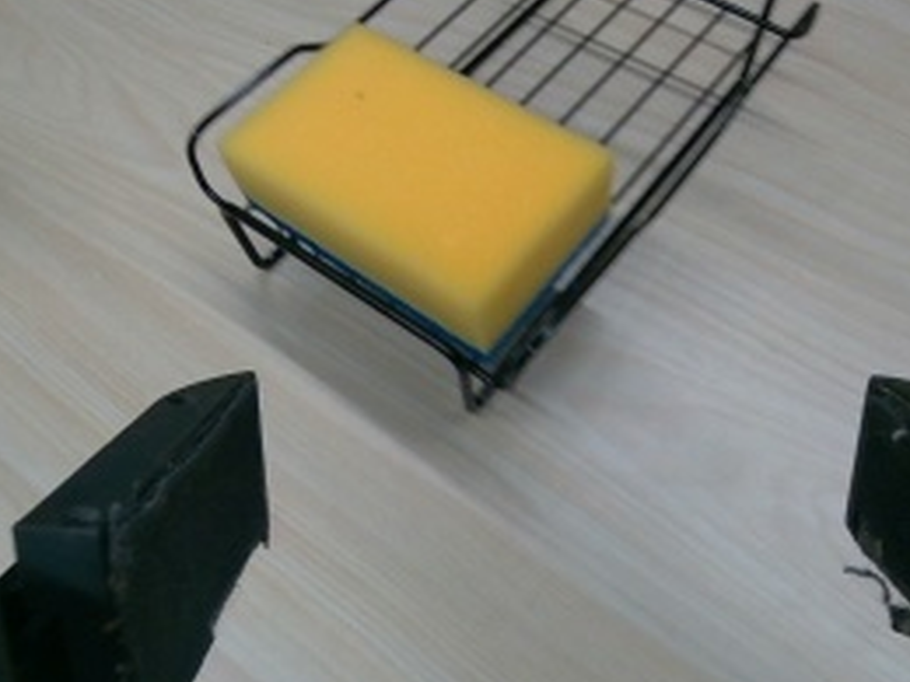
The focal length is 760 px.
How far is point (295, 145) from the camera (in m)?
0.244
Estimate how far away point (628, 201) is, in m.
0.306
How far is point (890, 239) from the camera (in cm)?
29.0
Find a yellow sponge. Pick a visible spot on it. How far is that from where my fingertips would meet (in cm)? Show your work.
Where the fingertips would meet: pixel (549, 410), depth ≈ 11.2 cm
Yellow sponge: pixel (446, 190), depth ≈ 23.1 cm
Forward = object depth - fingertip depth = 23.1 - 11.2 = 11.9 cm
Right of the fingertips ≈ -2.2 cm
Down from the fingertips ≈ -6.0 cm
Distance = √(forward² + right² + down²) = √(11.9² + (-2.2)² + (-6.0)²) = 13.5 cm
